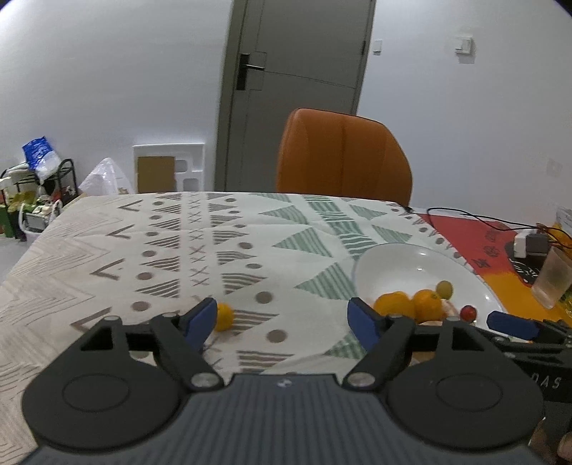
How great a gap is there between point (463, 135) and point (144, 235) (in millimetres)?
1153

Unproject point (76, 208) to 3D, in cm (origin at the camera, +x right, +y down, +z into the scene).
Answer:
(-37.6, -5.5, 37.1)

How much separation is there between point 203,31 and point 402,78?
1168 millimetres

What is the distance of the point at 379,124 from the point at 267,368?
85.8 centimetres

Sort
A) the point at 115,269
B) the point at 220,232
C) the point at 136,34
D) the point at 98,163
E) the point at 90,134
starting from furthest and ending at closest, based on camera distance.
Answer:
the point at 98,163
the point at 90,134
the point at 136,34
the point at 220,232
the point at 115,269

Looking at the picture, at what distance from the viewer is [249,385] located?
5.8 centimetres

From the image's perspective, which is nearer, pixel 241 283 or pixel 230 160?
pixel 241 283

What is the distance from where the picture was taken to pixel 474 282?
29.3 cm

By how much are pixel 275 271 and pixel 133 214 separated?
25.7cm

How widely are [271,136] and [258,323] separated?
1.560 meters

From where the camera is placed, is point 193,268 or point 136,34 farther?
point 136,34

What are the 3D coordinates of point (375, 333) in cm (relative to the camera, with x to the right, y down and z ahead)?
(4.0, 4.1, 10.6)

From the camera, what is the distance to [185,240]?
341 mm

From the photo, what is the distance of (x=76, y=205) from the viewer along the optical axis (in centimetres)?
38.2

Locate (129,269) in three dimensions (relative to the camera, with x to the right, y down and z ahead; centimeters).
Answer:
(-18.1, 3.5, 27.3)

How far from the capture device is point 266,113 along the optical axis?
1530 millimetres

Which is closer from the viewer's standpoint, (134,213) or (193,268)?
(193,268)

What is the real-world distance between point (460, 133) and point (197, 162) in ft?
4.828

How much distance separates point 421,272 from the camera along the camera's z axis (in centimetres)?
32.7

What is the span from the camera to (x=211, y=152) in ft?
5.191

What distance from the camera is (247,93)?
1.433 meters

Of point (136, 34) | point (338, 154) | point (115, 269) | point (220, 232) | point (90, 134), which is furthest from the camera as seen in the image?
point (90, 134)

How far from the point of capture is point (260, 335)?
236mm
